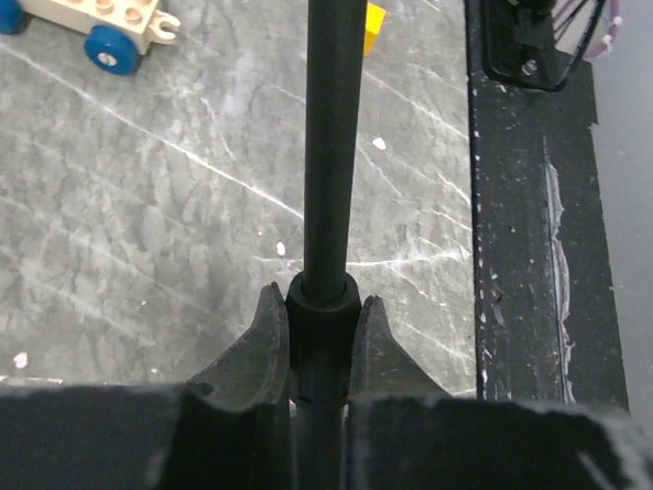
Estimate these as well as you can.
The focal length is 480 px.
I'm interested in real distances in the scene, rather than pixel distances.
Input: Please give distance of the spot at <494, 196> from the spot at <449, 304>.
Output: ~9.4 centimeters
Input: Please give distance of the spot at <283, 123> from the spot at <595, 175>.
Output: ~25.8 centimeters
Input: Please give distance of the spot at <487, 340> from the spot at <570, 370>.
Output: ~6.6 centimeters
Input: Would you say the spot at <595, 175> or the spot at <487, 340> is farther from the camera?
Output: The spot at <595, 175>
Input: what is distance of the spot at <449, 304> to the camera
Output: ~31.2 centimeters
